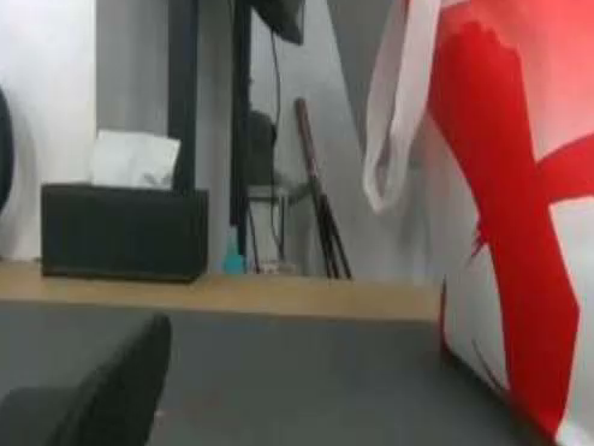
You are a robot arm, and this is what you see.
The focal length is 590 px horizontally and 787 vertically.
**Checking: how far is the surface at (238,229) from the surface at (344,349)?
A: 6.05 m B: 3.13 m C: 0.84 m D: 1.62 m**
C

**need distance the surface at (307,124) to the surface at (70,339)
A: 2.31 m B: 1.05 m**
A

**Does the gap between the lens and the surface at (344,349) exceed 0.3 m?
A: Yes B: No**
A

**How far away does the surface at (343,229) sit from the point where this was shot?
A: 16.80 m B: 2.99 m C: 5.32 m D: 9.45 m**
B

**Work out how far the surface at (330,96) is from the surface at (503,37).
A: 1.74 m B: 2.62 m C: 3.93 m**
B

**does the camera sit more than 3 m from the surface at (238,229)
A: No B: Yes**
A

